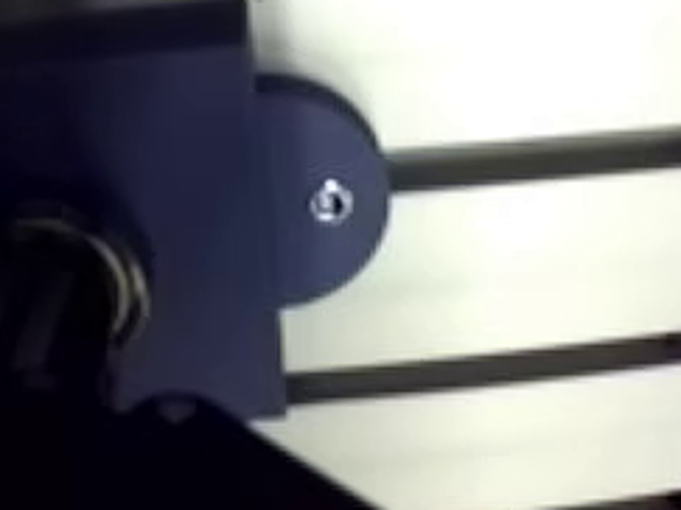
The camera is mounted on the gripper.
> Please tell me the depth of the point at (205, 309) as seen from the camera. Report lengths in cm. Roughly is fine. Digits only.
19
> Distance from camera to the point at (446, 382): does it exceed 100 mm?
yes
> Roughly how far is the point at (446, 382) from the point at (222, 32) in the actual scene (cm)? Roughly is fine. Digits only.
10
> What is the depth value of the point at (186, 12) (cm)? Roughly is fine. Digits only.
18
